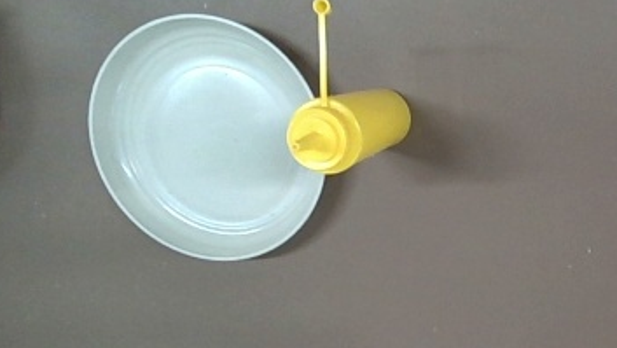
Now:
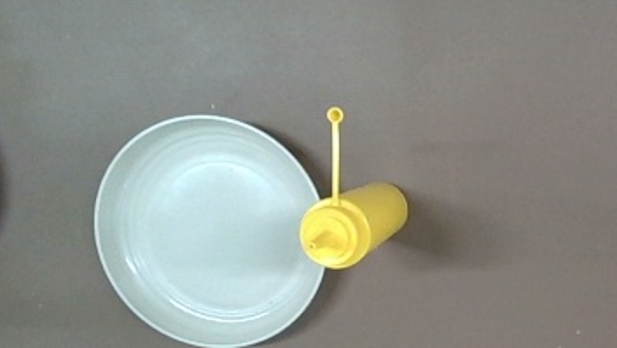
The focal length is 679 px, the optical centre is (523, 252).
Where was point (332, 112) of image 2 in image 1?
[318, 3]
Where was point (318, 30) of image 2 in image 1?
out of view
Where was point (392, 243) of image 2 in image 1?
[393, 154]
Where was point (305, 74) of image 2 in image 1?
out of view
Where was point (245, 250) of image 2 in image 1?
[244, 160]
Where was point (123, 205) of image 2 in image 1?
[118, 111]
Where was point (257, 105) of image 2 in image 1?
[252, 5]
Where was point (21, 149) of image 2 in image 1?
[14, 52]
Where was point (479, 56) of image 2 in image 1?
out of view
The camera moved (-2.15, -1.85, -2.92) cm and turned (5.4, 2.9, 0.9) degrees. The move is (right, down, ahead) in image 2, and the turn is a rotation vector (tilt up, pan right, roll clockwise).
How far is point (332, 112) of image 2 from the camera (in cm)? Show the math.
In image 1: (318, 3)
Lens distortion: small
Corrected for the turn = (318, 3) rotated by (-5.4, -2.9, -0.9) degrees = (283, 73)
Parallax in x = 283 - 332 = -49 px
Pixels from centre = 283 - 523 = -240 px
Depth = (focal length * move right - pixels from centre * move ahead) / parallax = (679 * (-2.15) - (-240) * (-2.92)) / (-49) = (-1459.85 - 700.8) / (-49) = -2160.65 / (-49) = 44.1 cm
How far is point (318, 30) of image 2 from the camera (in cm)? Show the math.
In image 1: out of view, so can't triangulate
Estimated depth ≈ 55.8 cm
